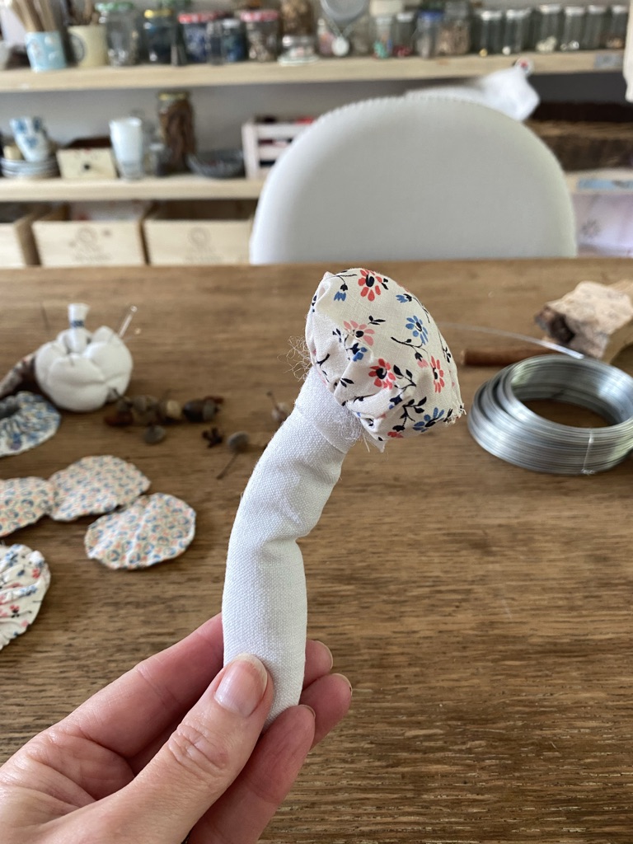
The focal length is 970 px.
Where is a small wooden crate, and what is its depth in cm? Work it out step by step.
Location: (88, 241)
Edge pixels: (35, 236), (143, 246)
Apparent size = √((143 − 35)² + (246 − 236)²) = 108 px
Actual size ≈ 21.4 cm
Depth = focal length × actual size / apparent size = 970 × 21.4 / 108 = 192.2 cm
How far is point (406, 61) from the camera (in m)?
1.691
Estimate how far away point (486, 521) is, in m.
0.931
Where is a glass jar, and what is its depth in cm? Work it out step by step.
Location: (176, 128)
Edge pixels: (173, 91), (180, 172)
Apparent size = √((180 − 173)² + (172 − 91)²) = 81 px
Actual size ≈ 15.6 cm
Depth = focal length × actual size / apparent size = 970 × 15.6 / 81 = 186.8 cm
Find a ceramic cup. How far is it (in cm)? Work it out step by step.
Location: (128, 146)
Edge pixels: (124, 117), (133, 178)
Apparent size = √((133 − 124)² + (178 − 117)²) = 62 px
Actual size ≈ 11.4 cm
Depth = focal length × actual size / apparent size = 970 × 11.4 / 62 = 178.4 cm
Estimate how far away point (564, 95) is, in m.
1.869
